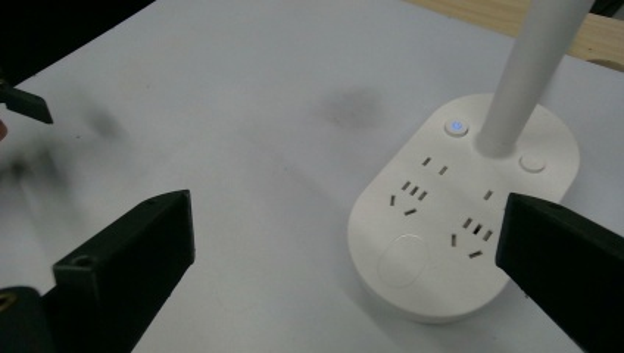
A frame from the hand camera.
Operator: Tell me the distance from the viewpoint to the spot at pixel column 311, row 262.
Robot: 23.0 cm
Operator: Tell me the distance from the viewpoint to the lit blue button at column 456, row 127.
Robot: 22.5 cm
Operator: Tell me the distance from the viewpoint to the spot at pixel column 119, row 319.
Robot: 6.2 cm
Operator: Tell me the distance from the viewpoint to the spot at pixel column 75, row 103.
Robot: 39.7 cm
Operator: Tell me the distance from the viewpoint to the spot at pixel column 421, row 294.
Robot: 17.7 cm
